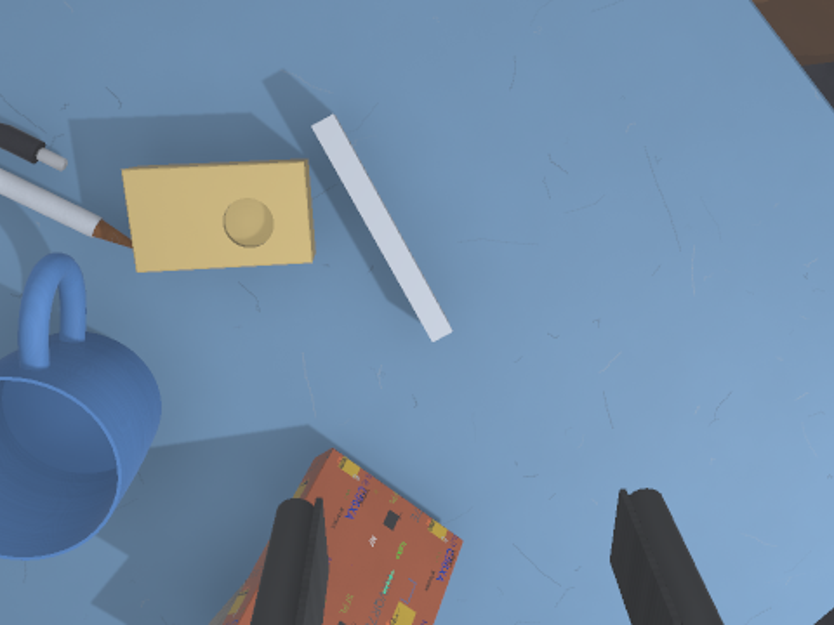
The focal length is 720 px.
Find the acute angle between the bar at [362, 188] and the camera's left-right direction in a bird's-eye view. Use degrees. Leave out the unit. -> 62
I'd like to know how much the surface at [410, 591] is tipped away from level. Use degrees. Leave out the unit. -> 49
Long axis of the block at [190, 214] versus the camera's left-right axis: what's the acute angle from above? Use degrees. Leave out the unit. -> 2
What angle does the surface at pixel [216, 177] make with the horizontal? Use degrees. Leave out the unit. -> 0
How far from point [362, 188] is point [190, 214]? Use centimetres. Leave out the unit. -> 7
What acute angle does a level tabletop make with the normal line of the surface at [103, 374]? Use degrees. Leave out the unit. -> 1
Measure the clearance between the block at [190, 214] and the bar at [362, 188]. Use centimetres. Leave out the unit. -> 1
